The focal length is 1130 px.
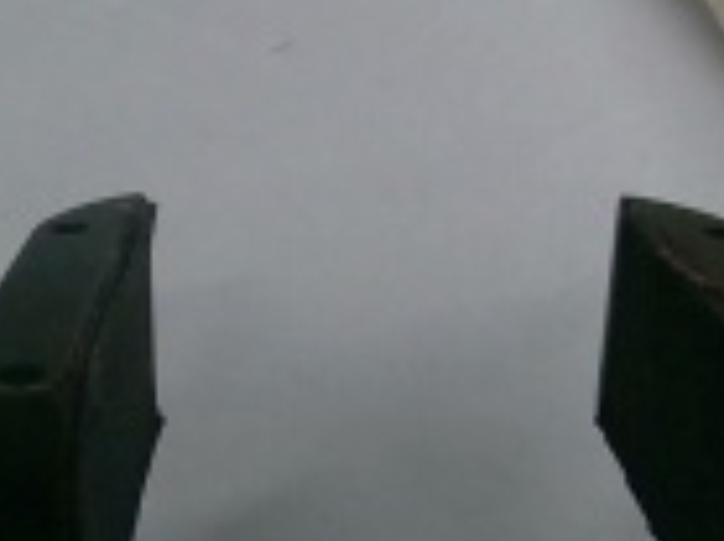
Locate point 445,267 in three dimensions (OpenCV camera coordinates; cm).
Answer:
(1.0, 0.0, 14.2)

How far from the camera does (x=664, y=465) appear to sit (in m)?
0.09

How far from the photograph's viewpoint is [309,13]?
16.7 centimetres

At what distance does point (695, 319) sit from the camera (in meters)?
0.09

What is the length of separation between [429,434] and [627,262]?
0.04 meters

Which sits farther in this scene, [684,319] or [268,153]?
[268,153]

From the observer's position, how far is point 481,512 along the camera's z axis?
4.85 inches

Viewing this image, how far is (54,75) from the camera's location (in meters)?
0.16

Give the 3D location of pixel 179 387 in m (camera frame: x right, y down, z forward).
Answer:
(-0.021, 0.013, 0.130)

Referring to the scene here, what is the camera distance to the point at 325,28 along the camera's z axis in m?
0.17

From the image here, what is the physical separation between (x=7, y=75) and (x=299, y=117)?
42 millimetres

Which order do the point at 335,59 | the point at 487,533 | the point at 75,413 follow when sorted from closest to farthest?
the point at 75,413 < the point at 487,533 < the point at 335,59

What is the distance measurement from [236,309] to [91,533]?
63 mm

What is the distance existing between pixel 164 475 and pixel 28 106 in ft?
0.20

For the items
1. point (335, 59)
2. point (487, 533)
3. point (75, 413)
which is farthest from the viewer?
point (335, 59)

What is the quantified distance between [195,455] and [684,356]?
58 millimetres

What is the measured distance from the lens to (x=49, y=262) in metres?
0.09

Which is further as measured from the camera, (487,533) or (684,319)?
(487,533)

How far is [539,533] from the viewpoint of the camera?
0.12 meters

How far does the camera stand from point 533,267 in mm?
142

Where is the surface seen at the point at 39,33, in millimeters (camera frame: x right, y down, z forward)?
(-48, -35, 162)

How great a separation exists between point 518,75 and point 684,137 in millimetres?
24

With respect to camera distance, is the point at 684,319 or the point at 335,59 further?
the point at 335,59
